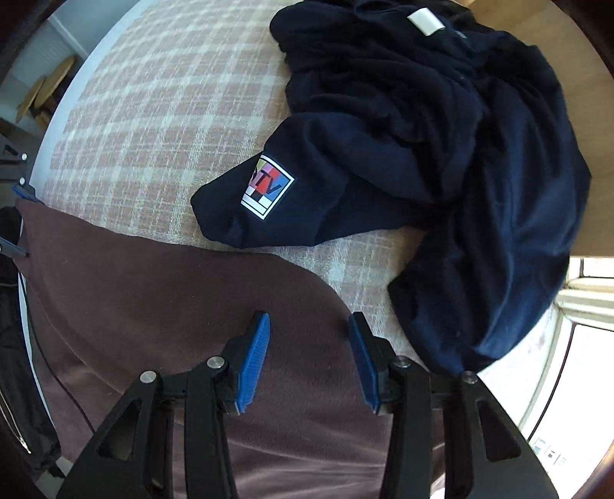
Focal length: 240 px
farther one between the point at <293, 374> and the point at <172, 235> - The point at <172, 235>.
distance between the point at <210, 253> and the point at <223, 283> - 2.6 centimeters.
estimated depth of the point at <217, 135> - 15.1 centimeters.
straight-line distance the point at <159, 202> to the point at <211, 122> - 7.3 centimeters.
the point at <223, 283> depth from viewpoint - 13.8 centimeters.
